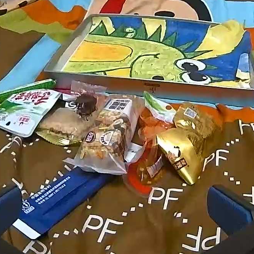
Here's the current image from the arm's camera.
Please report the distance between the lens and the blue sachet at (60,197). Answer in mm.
From the lens, the blue sachet at (60,197) is about 248 millimeters away.

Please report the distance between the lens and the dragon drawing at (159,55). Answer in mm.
From the lens, the dragon drawing at (159,55) is about 527 millimeters away.

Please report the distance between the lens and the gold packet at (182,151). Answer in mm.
From the lens, the gold packet at (182,151) is about 283 millimeters away.

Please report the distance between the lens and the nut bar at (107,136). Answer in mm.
From the lens, the nut bar at (107,136) is about 280 millimeters away.

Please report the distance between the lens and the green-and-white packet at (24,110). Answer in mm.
From the lens, the green-and-white packet at (24,110) is about 336 millimeters away.

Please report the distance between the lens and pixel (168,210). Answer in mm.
From the lens, pixel (168,210) is about 254 millimeters away.

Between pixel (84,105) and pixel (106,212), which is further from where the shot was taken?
Between pixel (106,212) and pixel (84,105), the greater distance from the camera belongs to pixel (84,105).

